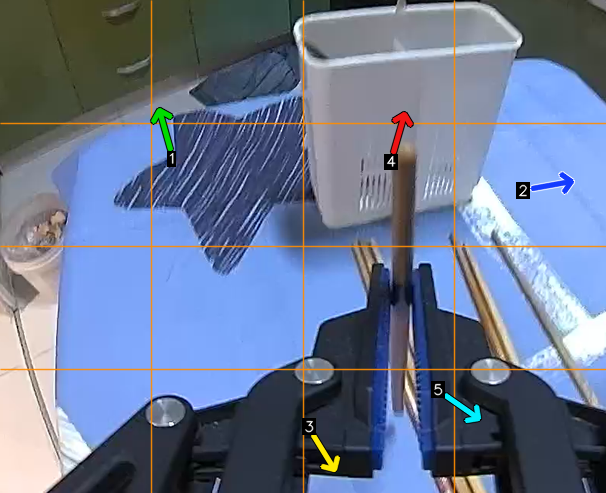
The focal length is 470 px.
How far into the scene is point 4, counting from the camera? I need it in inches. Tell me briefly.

I'd estimate 11.6 inches.

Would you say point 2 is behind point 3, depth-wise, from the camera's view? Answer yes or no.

Yes

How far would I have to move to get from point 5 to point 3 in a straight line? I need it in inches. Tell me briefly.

Around 1.0 inches, point to point.

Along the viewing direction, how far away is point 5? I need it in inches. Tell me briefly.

Somewhere near 2.9 inches.

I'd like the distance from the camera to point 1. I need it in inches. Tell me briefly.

Estimated at 65.0 inches.

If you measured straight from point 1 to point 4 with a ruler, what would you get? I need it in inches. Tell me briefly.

Somewhere around 60.5 inches.

